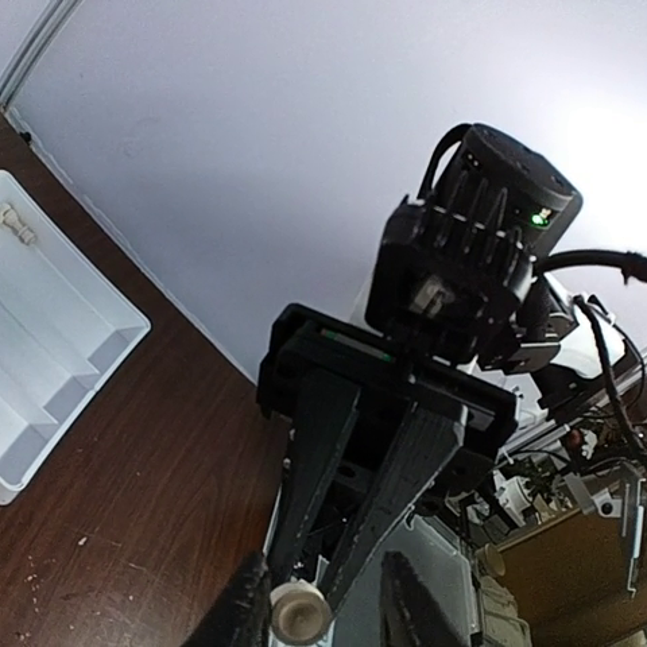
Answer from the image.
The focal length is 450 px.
[request] whats the distance gripper tips -> the white tray at (3, 330)
Report lengths in centimetres. Digits only.
[reply] 41.5
